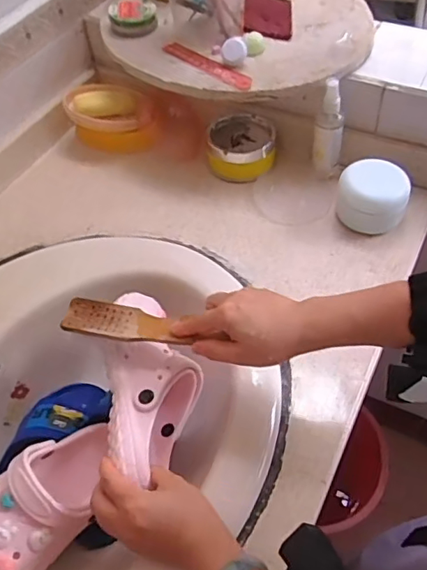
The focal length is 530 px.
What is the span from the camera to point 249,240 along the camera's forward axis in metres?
0.707

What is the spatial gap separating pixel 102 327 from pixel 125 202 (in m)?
0.278

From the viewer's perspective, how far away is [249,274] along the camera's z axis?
67.2cm

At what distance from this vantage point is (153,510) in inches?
17.23

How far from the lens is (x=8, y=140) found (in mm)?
796

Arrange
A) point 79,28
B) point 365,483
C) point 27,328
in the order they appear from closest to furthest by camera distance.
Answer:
1. point 27,328
2. point 79,28
3. point 365,483

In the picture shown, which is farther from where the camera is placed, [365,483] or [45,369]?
[365,483]

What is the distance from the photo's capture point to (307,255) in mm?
686

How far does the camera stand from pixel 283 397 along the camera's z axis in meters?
0.563

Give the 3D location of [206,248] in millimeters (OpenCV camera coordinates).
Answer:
(-9, -48, 702)

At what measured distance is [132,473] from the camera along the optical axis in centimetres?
48.0

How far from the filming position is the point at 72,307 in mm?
555

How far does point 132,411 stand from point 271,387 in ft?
0.500

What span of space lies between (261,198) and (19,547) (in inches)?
20.29

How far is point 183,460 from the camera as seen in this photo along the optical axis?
0.616 meters

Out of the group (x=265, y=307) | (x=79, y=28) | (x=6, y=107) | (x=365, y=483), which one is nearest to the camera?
(x=265, y=307)

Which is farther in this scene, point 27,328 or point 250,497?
point 27,328

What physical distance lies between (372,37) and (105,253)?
48.1cm

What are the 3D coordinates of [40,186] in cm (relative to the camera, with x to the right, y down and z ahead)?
(-25.8, -14.7, 81.5)

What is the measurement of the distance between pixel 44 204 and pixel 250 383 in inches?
16.63

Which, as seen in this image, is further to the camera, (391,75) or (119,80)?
(119,80)

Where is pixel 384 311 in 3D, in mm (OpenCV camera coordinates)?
(139, 22, 423)

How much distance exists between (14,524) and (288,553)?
0.250 metres
